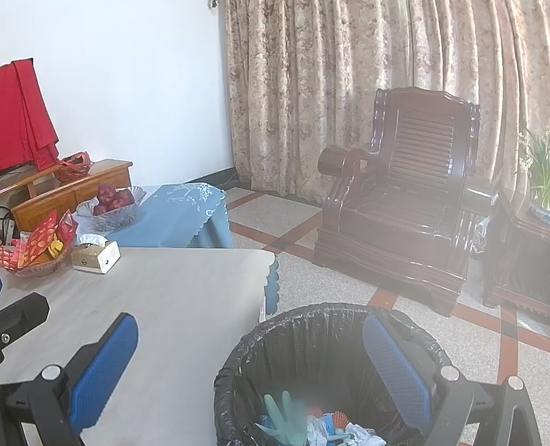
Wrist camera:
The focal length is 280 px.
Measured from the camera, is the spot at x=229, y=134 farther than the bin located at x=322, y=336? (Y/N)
Y
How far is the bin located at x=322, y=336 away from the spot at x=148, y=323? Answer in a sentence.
A straight line from the bin located at x=322, y=336 to the spot at x=148, y=323 would be 32.0 cm long.
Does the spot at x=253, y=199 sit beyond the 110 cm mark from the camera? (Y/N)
Y
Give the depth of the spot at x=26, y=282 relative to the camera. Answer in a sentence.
From the look of it, the spot at x=26, y=282 is 52.9 cm from the camera.
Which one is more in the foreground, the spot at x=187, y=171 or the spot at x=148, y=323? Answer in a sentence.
Depth-wise, of the spot at x=187, y=171 and the spot at x=148, y=323, the nearer is the spot at x=148, y=323.
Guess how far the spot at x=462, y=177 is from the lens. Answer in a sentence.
From the viewpoint of this photo, the spot at x=462, y=177 is 130.4 cm away.
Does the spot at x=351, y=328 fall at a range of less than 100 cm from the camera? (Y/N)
Y
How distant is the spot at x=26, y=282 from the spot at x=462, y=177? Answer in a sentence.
The distance from the spot at x=462, y=177 to the spot at x=26, y=282 is 199.9 cm.
